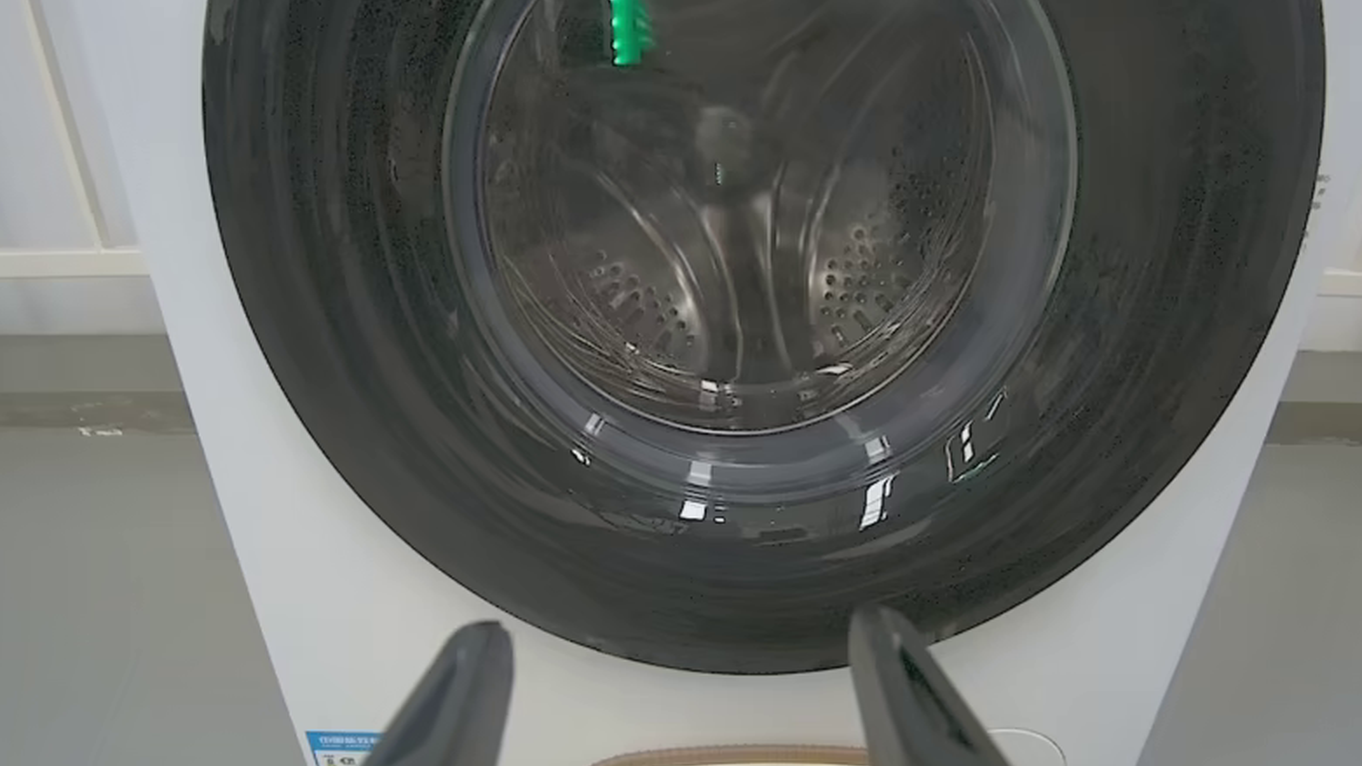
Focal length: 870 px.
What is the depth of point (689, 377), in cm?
48.5
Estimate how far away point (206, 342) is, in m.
0.423
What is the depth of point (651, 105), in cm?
41.6
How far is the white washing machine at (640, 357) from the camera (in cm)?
44.4
